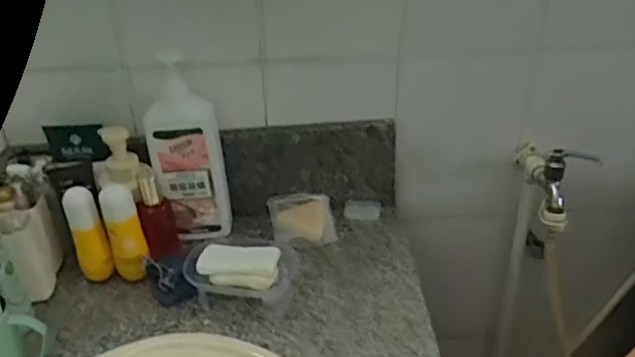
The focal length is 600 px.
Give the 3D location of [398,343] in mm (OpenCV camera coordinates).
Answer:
(99, 201, 735)

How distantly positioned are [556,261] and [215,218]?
602 millimetres

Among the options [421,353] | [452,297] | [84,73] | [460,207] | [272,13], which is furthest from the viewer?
[272,13]

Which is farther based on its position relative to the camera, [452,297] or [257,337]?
[452,297]

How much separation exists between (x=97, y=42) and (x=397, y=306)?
1.757ft

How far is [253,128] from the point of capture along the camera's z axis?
0.871 metres

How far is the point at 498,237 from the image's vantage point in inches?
41.17

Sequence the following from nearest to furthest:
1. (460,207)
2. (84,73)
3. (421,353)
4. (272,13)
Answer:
(421,353) → (84,73) → (460,207) → (272,13)

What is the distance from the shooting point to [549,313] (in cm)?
115.2

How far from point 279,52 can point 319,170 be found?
549 mm

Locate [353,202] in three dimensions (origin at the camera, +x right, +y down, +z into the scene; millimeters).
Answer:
(56, 38, 938)

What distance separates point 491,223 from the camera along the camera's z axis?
3.357 feet

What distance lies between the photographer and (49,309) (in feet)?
2.636

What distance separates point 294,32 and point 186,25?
1.668ft

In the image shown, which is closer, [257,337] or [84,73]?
[257,337]

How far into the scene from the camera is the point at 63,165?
857 millimetres

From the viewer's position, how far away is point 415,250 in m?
1.067

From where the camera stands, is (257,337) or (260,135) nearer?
(257,337)

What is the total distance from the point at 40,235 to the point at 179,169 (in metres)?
0.204

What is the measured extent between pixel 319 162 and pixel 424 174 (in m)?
0.169

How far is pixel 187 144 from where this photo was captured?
824mm

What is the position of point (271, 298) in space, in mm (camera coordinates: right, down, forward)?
(-59, 154, 772)

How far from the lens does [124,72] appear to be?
2.747ft
